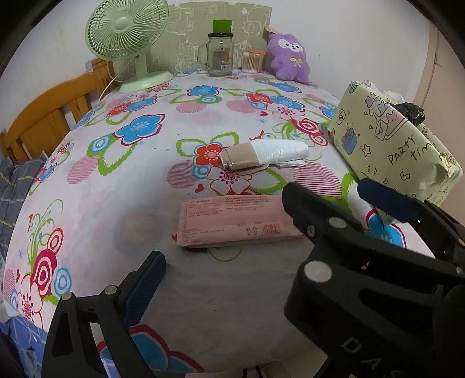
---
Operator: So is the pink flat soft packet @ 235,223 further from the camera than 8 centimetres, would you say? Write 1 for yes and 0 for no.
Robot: 1
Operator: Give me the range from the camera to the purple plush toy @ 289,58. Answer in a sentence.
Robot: The camera sees the purple plush toy @ 289,58 at a depth of 40.4 centimetres.
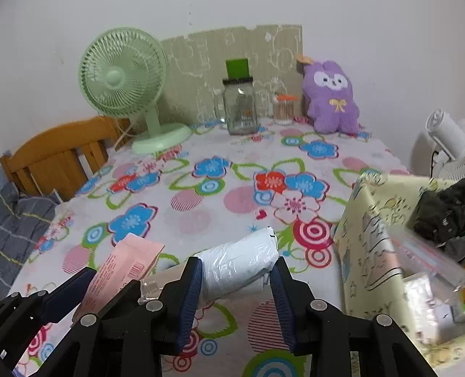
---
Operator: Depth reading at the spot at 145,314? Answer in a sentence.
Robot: The camera is separated from the spot at 145,314 by 6.8 centimetres.
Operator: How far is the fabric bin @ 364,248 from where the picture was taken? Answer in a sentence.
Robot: Along the camera's viewing axis, the fabric bin @ 364,248 is 13.3 centimetres out.
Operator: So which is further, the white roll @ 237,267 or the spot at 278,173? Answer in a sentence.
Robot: As for the white roll @ 237,267 and the spot at 278,173, the farther away is the spot at 278,173.
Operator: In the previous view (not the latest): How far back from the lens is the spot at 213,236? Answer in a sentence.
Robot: The range from the camera to the spot at 213,236 is 12.1 centimetres.
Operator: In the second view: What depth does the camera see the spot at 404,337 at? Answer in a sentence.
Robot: In camera coordinates, the spot at 404,337 has a depth of 4.7 centimetres.
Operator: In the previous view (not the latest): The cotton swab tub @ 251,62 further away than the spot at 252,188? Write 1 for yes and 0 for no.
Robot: 1
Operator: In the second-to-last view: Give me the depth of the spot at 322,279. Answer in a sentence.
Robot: Relative to the camera, the spot at 322,279 sits at a depth of 4.0 centimetres.
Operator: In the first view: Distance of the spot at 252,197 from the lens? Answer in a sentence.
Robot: Along the camera's viewing axis, the spot at 252,197 is 14.3 centimetres out.
